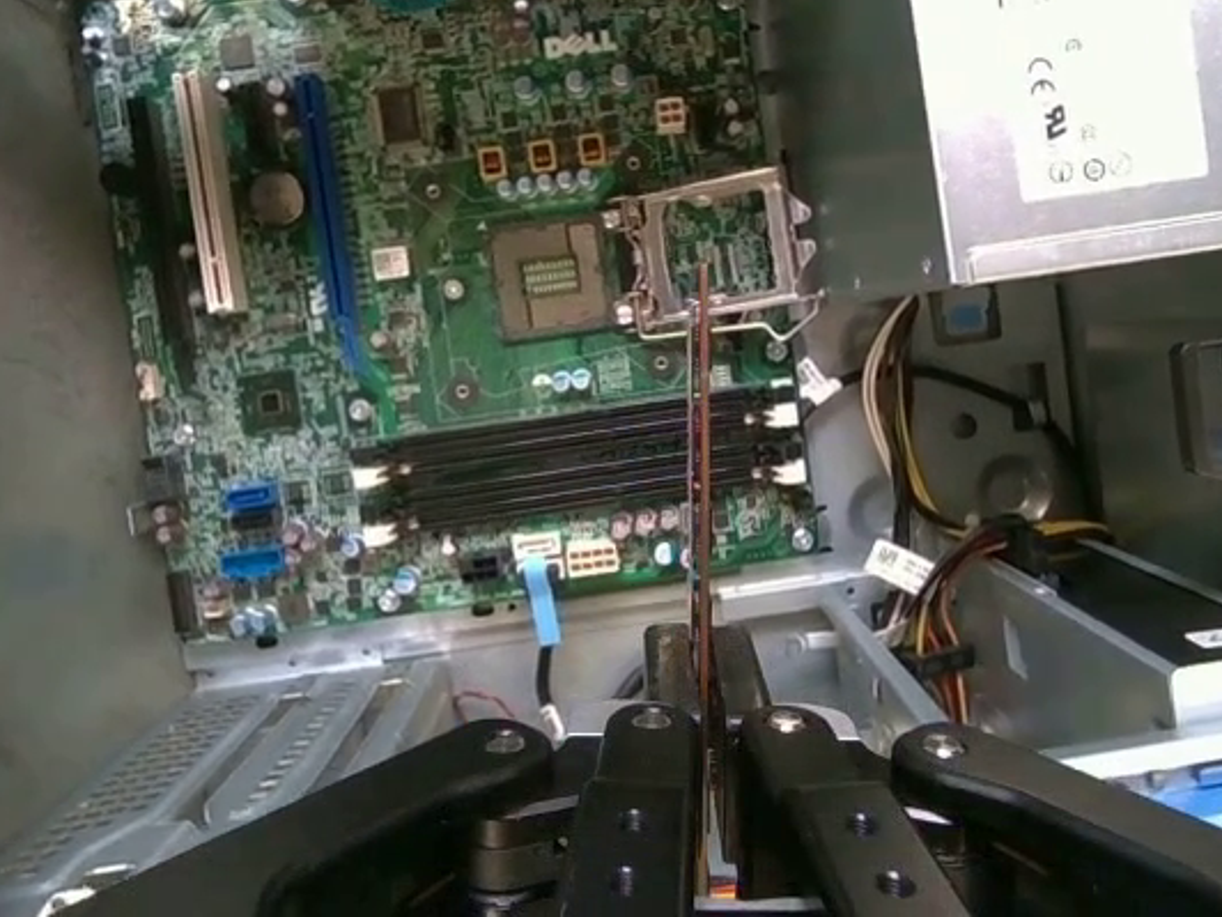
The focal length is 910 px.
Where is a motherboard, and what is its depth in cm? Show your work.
Location: (421, 214)
Edge pixels: (132, 319), (806, 251)
Size in the image = sqrt((806 - 132)**2 + (319 - 251)**2) = 677 px
True size ~ 24.9 cm
Distance = focal length * true size / size in the image = 910 * 24.9 / 677 = 33.5 cm
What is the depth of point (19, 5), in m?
0.31
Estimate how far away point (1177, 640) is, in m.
0.22
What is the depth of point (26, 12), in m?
0.31
